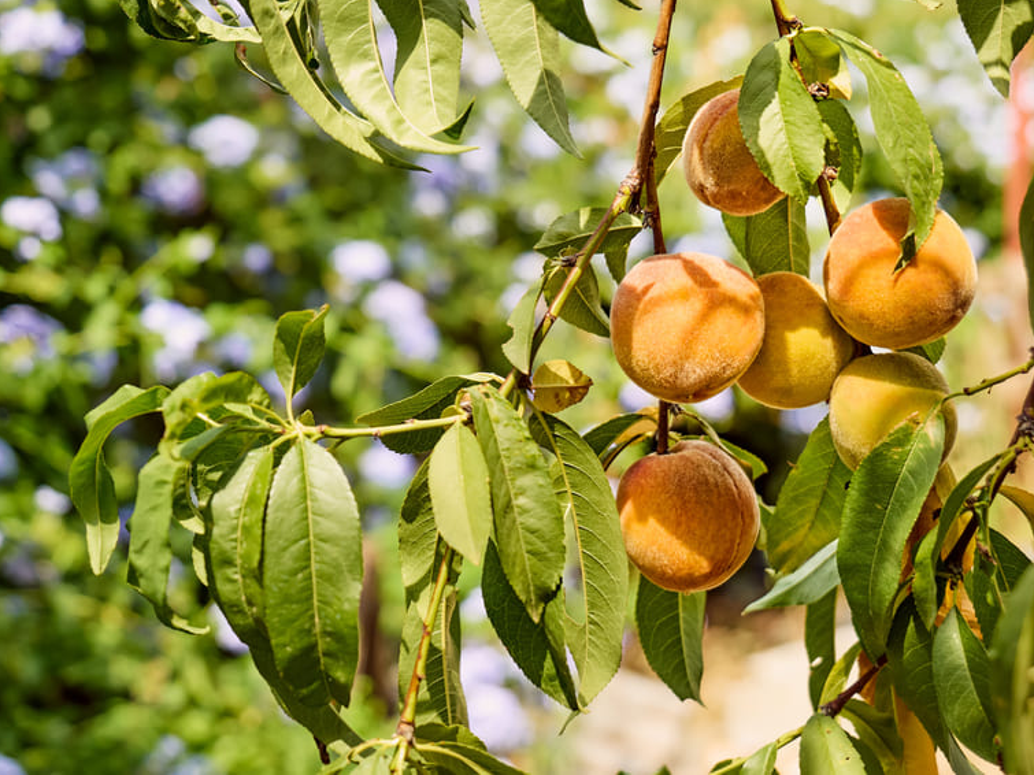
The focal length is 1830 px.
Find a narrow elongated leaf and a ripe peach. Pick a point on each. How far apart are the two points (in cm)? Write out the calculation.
Narrow elongated leaf: at (249, 590), depth ≈ 69.4 cm
Ripe peach: at (686, 325), depth ≈ 77.9 cm
Gap across the image ≈ 20.2 cm
Depth gap = 77.9 - 69.4 = 8.5 cm
Distance = √(gap across the image² + depth gap²) = √(20.2² + 8.5²) = 21.9 cm
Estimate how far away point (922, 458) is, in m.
0.738
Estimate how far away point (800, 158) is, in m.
0.738
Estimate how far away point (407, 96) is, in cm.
71.3
